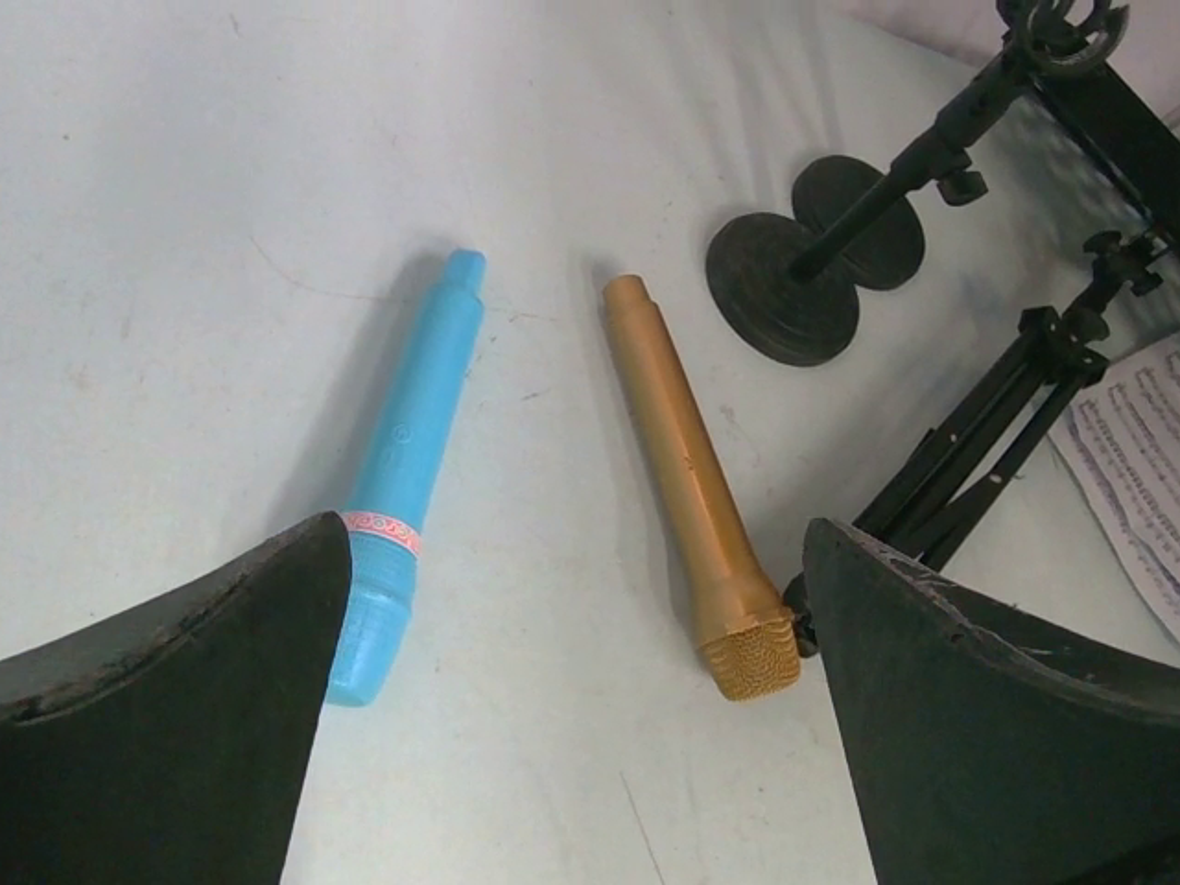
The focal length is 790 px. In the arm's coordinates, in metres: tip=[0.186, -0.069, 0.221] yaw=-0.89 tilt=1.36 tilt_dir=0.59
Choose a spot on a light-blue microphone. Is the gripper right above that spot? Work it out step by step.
Light-blue microphone: pixel (384, 515)
Going straight down, the gripper lands at: (378, 700)
Error right in the picture ≈ -0.011 m
Error up in the picture ≈ 0.067 m
Picture right, in the arm's axes = (cos(yaw), sin(yaw)) = (cos(-0.89), sin(-0.89)) = (0.629, -0.777)
Picture up, in the arm's axes = (-sin(yaw), cos(yaw)) = (0.777, 0.629)
Move = error right × picture right + error up × picture up = -0.011 × (0.629, -0.777) + 0.067 × (0.777, 0.629) = (0.045, 0.051) m
New position = tip + move = (0.186, -0.069) + (0.045, 0.051) = (0.231, -0.018) m
Distance to move = √(0.045² + 0.051²) = 0.068 m
Lined up (within 0.02 m)? 0.068 ≥ 0.02, so no
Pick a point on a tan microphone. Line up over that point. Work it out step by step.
Tan microphone: pixel (742, 616)
Going straight down, the gripper lands at: (378, 700)
Error right in the picture ≈ 0.155 m
Error up in the picture ≈ 0.040 m
Picture right, in the arm's axes = (cos(yaw), sin(yaw)) = (cos(-0.89), sin(-0.89)) = (0.629, -0.777)
Picture up, in the arm's axes = (-sin(yaw), cos(yaw)) = (0.777, 0.629)
Move = error right × picture right + error up × picture up = 0.155 × (0.629, -0.777) + 0.040 × (0.777, 0.629) = (0.129, -0.095) m
New position = tip + move = (0.186, -0.069) + (0.129, -0.095) = (0.315, -0.164) m
Distance to move = √(0.129² + (-0.095)²) = 0.160 m
Lined up to begin with (within 0.02 m)? 0.160 ≥ 0.02, so no
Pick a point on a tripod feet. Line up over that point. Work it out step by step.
Tripod feet: pixel (791, 318)
Going straight down, the gripper lands at: (378, 700)
Error right in the picture ≈ 0.229 m
Error up in the picture ≈ 0.241 m
Picture right, in the arm's axes = (cos(yaw), sin(yaw)) = (cos(-0.89), sin(-0.89)) = (0.629, -0.777)
Picture up, in the arm's axes = (-sin(yaw), cos(yaw)) = (0.777, 0.629)
Move = error right × picture right + error up × picture up = 0.229 × (0.629, -0.777) + 0.241 × (0.777, 0.629) = (0.331, -0.026) m
New position = tip + move = (0.186, -0.069) + (0.331, -0.026) = (0.517, -0.095) m
Distance to move = √(0.331² + (-0.026)²) = 0.332 m
Lined up to begin with (within 0.02 m)? 0.332 ≥ 0.02, so no
